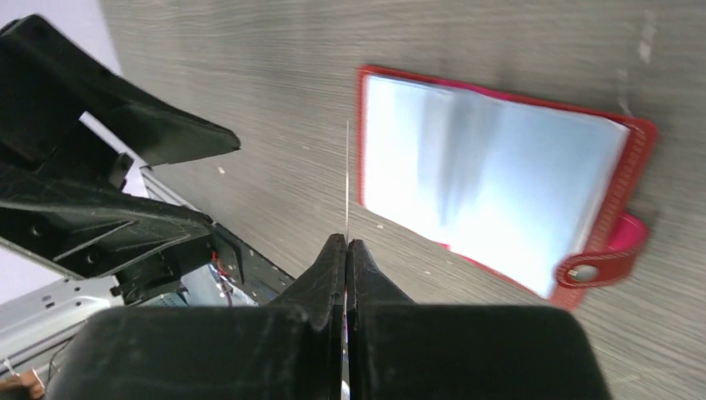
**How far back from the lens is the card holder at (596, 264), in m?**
0.14 meters.

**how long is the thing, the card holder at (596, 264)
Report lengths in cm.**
16 centimeters.

